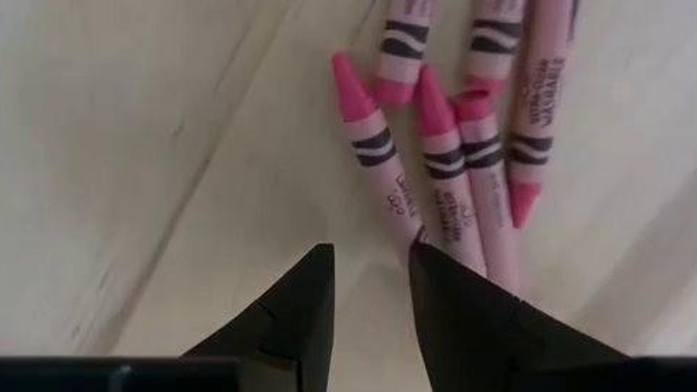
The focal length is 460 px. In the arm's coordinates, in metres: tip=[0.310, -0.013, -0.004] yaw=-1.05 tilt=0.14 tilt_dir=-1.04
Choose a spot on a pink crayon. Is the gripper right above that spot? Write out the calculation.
Pink crayon: at (401, 63)
Where the gripper would land: (371, 246)
Error right in the picture: about 0.004 m
Error up in the picture: about 0.045 m
Picture right, in the arm's axes = (cos(yaw), sin(yaw)) = (cos(-1.05), sin(-1.05)) = (0.498, -0.867)
Picture up, in the arm's axes = (-sin(yaw), cos(yaw)) = (0.867, 0.498)
Move = error right * picture right + error up * picture up = 0.004 * (0.498, -0.867) + 0.045 * (0.867, 0.498) = (0.041, 0.019) m
Target = tip + move = (0.310, -0.013) + (0.041, 0.019) = (0.351, 0.006) m
Length of the move = sqrt(0.041^2 + 0.019^2) = 0.045 m
Lined up (within 0.02 m)? 0.045 >= 0.02, so no
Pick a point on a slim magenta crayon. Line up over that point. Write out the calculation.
Slim magenta crayon: at (442, 153)
Where the gripper would land: (371, 246)
Error right in the picture: about 0.014 m
Error up in the picture: about 0.026 m
Picture right, in the arm's axes = (cos(yaw), sin(yaw)) = (cos(-1.05), sin(-1.05)) = (0.498, -0.867)
Picture up, in the arm's axes = (-sin(yaw), cos(yaw)) = (0.867, 0.498)
Move = error right * picture right + error up * picture up = 0.014 * (0.498, -0.867) + 0.026 * (0.867, 0.498) = (0.030, 0.001) m
Target = tip + move = (0.310, -0.013) + (0.030, 0.001) = (0.340, -0.012) m
Length of the move = sqrt(0.030^2 + 0.001^2) = 0.030 m
Lined up already (within 0.02 m)? 0.030 >= 0.02, so no
